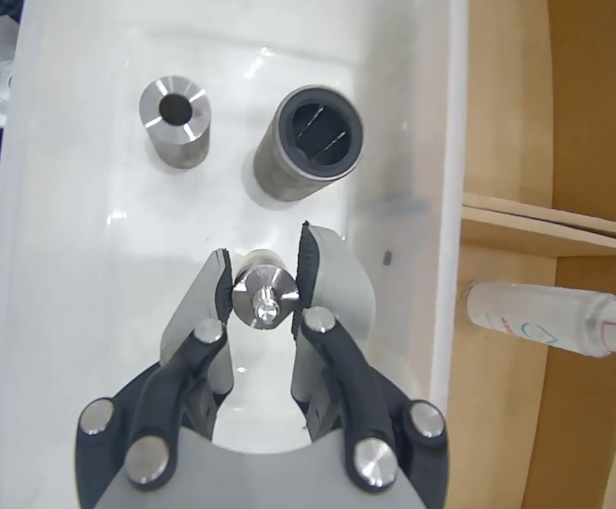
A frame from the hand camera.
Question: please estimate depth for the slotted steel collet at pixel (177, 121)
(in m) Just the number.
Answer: 0.166

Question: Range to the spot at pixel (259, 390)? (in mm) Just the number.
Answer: 223

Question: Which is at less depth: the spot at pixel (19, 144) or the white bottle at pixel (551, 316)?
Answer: spot at pixel (19, 144)

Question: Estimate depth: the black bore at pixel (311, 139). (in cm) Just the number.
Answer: 18.7

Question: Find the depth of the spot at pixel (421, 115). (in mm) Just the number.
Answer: 172

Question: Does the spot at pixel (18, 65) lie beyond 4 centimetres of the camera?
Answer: yes

